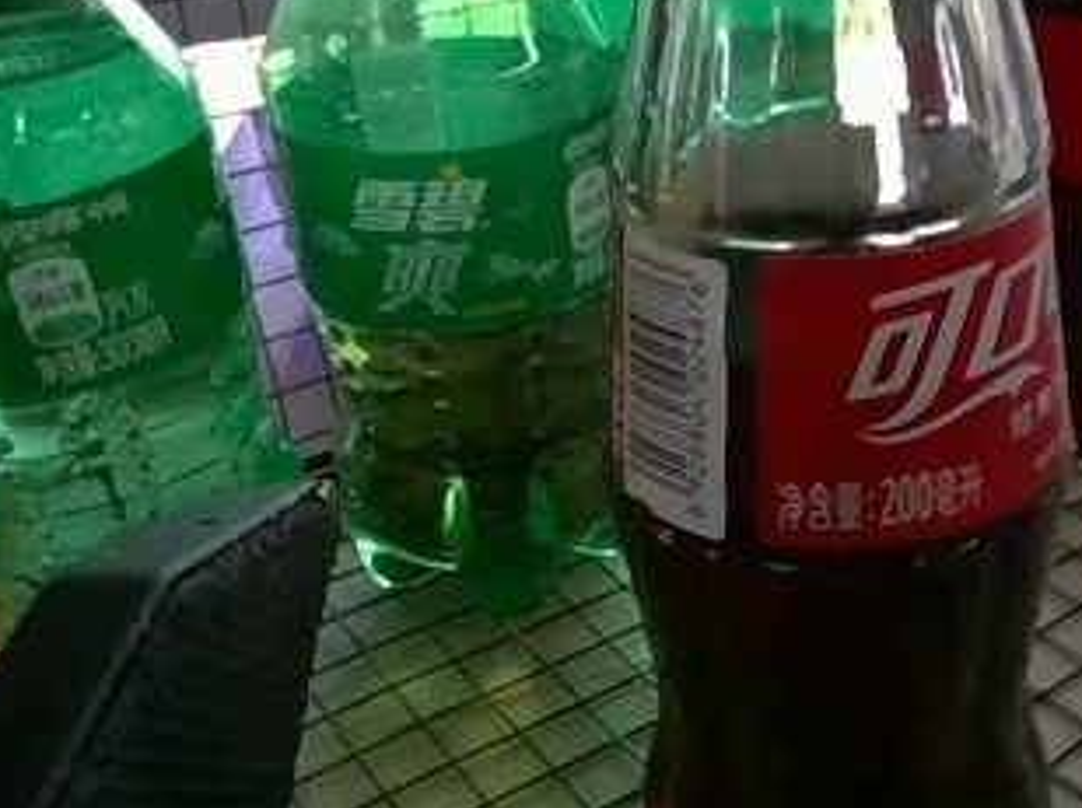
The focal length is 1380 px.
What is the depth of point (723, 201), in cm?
14.0
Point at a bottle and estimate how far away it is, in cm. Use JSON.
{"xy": [838, 320], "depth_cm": 13.9}
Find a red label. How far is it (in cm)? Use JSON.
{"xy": [915, 383], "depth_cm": 14.1}
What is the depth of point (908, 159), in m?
0.139
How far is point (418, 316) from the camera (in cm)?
23.0
